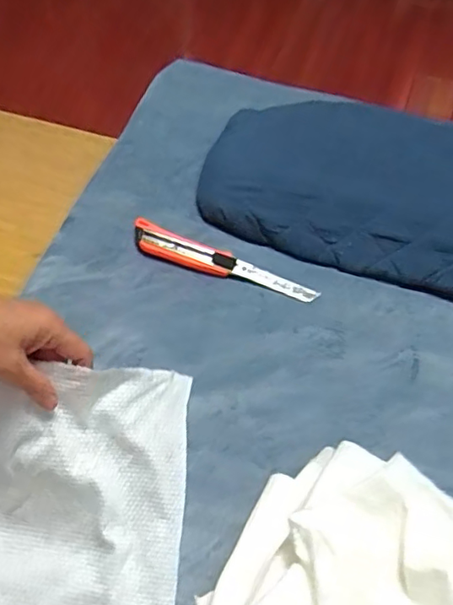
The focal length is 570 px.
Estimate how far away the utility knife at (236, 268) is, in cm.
65.5
